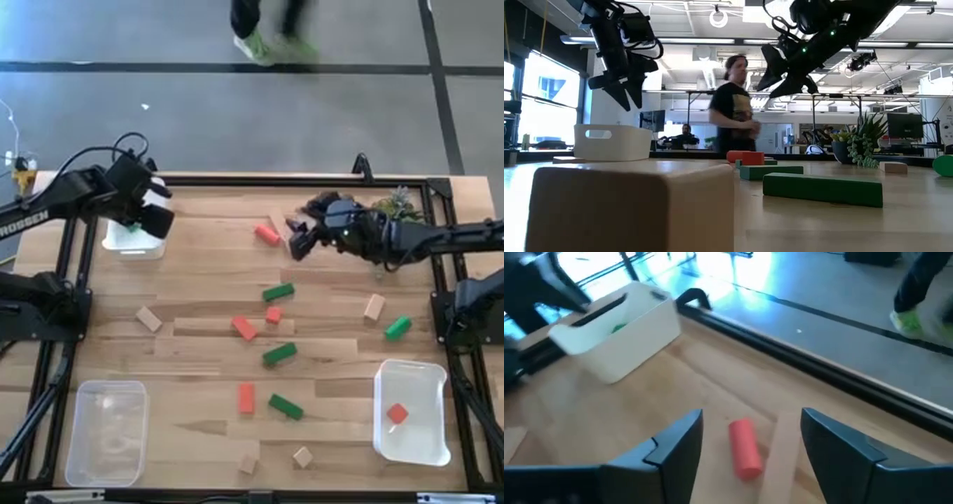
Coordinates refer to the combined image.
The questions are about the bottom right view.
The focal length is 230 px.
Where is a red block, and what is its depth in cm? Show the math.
Location: (744, 448)
Endpoints: (741, 419), (749, 480)
Size in pixels = √((749 - 741)² + (480 - 419)²) = 62 px
Actual size ≈ 7.0 cm
Depth = focal length · actual size / size in pixels = 230 · 7.0 / 62 = 26.0 cm
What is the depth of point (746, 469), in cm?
24.4
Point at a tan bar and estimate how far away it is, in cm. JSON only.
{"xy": [781, 455], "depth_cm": 27.3}
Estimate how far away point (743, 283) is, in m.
2.428
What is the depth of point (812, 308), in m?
1.925
